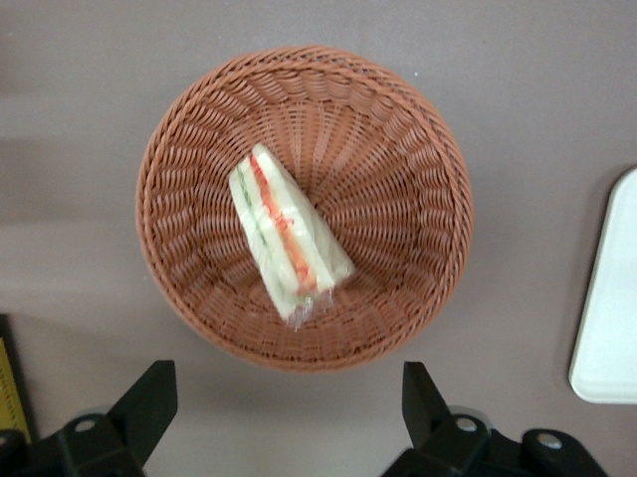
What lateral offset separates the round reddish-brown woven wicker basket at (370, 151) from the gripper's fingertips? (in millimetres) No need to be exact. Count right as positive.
+58
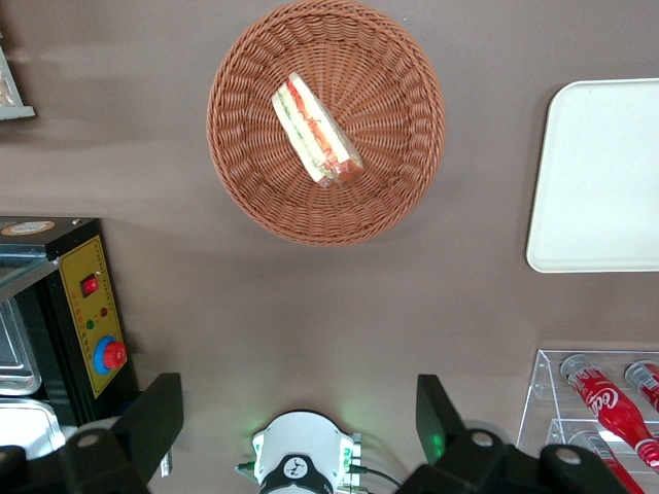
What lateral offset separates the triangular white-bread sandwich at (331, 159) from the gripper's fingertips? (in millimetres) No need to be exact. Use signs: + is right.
+12
